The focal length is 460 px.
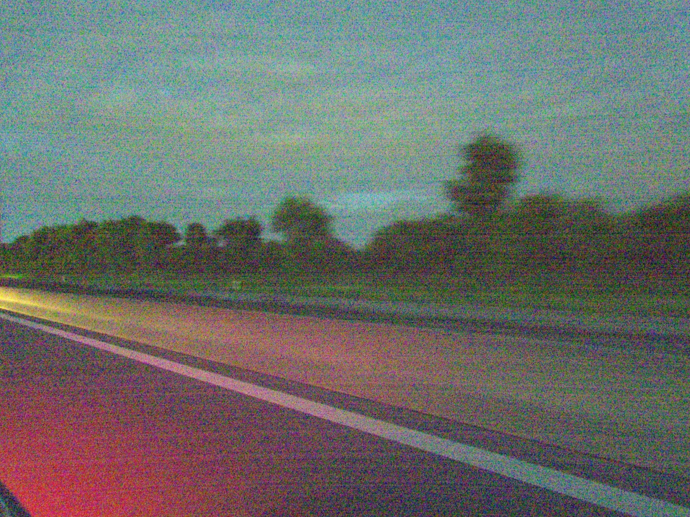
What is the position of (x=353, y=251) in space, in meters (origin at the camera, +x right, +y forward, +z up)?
(0.74, 41.16, 0.61)

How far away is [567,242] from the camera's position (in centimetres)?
2574

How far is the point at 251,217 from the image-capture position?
50.3m

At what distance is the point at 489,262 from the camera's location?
28.8m

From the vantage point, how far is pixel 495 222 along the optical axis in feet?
99.2

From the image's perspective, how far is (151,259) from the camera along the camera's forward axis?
208 ft

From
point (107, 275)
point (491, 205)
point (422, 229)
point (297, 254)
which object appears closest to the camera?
point (491, 205)

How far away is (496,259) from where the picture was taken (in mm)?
28544

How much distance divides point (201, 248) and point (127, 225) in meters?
22.3

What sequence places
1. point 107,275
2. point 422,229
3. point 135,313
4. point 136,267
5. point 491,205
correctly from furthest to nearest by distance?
point 107,275 > point 136,267 > point 422,229 > point 491,205 > point 135,313

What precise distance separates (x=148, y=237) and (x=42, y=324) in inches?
2202

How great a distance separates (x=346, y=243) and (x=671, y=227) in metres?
24.4

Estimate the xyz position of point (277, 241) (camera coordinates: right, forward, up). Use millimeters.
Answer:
(-6836, 46521, 1730)

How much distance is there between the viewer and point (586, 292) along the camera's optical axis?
954 inches

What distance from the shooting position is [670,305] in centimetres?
1959

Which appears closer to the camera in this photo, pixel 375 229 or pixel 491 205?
pixel 491 205

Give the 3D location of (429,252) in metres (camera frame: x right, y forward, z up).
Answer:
(6.07, 32.44, 0.46)

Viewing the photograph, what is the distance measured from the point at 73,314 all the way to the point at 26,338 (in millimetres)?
2343

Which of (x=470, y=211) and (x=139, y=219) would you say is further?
(x=139, y=219)

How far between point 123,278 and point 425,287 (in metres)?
54.0

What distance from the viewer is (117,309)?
10.1 metres

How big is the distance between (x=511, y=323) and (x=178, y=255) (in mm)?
55979
